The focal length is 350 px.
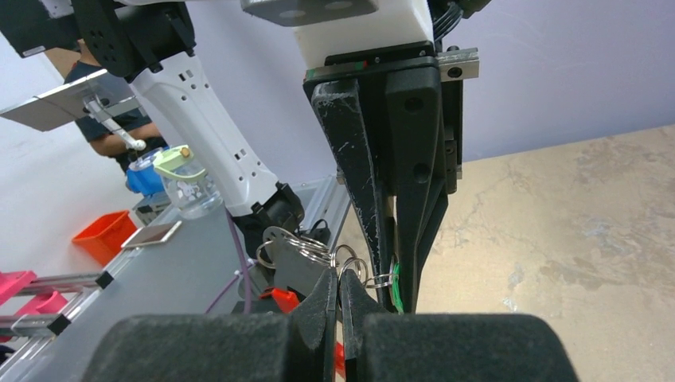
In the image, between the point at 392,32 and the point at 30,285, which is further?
the point at 30,285

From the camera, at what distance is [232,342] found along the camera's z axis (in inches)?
1.36

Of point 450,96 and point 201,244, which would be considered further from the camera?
point 201,244

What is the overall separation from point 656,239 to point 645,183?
0.358 ft

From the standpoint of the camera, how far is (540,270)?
39.8 centimetres

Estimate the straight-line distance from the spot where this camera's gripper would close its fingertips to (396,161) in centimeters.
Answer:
5.9

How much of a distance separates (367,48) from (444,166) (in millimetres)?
76

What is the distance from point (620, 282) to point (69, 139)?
339.5cm

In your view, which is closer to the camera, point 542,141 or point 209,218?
point 542,141

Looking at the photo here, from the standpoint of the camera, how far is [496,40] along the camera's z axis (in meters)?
0.547

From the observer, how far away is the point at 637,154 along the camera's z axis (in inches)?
19.59

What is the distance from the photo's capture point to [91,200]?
2715mm

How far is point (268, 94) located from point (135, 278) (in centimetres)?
47.3

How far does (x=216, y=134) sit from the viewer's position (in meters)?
0.406

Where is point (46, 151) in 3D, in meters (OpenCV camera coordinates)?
(-2.187, -0.319, 2.514)

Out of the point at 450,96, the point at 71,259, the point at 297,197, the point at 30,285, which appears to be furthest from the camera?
the point at 71,259

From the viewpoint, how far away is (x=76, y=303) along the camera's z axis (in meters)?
0.713

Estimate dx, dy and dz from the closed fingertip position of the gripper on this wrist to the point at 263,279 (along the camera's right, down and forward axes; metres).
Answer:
(-0.125, 0.100, 0.406)

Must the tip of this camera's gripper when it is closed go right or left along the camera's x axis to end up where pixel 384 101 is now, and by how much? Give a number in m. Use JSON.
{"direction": "right", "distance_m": 0.020}

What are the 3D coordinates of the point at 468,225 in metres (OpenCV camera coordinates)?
(0.183, 0.045, 0.505)

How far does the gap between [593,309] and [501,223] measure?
0.538 ft

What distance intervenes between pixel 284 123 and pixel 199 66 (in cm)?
34.1

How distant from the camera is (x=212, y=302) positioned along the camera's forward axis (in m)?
0.551

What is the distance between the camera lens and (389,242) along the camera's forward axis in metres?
0.175

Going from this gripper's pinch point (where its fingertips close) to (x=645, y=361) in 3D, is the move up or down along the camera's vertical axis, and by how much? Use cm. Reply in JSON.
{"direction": "down", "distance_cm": 10.5}

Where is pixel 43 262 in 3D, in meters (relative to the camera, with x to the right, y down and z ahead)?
(-2.065, 0.462, 2.348)

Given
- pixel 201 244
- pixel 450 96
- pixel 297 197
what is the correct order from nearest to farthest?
pixel 450 96
pixel 297 197
pixel 201 244
